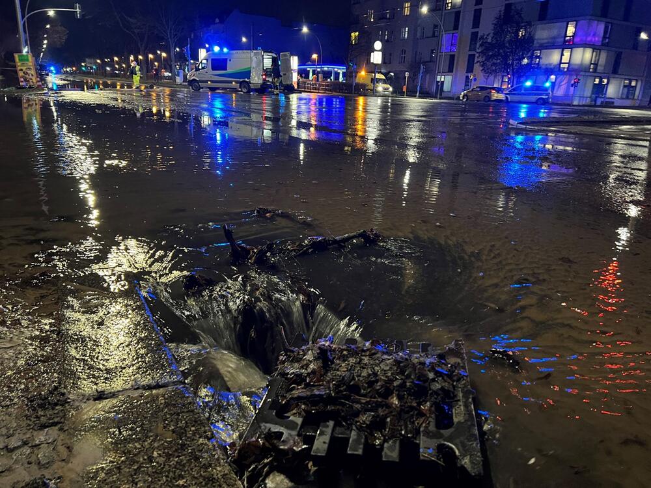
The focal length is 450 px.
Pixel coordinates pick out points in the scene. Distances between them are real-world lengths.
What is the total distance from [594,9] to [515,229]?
5448cm

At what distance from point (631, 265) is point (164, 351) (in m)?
3.91

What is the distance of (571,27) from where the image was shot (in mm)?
47844

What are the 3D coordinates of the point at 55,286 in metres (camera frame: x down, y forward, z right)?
(0.30, 3.16, -1.90)

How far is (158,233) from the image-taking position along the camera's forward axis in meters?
4.39

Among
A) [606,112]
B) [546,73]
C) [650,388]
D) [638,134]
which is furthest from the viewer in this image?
[546,73]

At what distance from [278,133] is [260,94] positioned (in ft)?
88.1

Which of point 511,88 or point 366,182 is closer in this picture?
point 366,182

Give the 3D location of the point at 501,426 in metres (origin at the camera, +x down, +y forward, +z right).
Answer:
(0.84, 2.08, 0.81)

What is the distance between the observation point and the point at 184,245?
4105 millimetres

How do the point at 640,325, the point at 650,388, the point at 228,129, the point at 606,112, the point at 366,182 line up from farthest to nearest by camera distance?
the point at 606,112 > the point at 228,129 > the point at 366,182 > the point at 640,325 > the point at 650,388

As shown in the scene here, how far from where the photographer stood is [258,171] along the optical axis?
7.37 m

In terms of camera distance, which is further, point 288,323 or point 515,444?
point 288,323

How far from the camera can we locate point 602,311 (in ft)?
10.4

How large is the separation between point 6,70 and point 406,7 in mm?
50628

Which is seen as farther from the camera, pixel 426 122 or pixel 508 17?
pixel 508 17

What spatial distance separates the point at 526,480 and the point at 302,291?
6.30 feet

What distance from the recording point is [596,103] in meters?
49.3

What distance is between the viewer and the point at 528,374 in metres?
2.48

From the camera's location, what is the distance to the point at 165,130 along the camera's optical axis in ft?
40.3

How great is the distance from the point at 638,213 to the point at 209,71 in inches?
1576

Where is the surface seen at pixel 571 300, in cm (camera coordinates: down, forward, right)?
(42, 333, 182)

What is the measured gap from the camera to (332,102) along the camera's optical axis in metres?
29.8
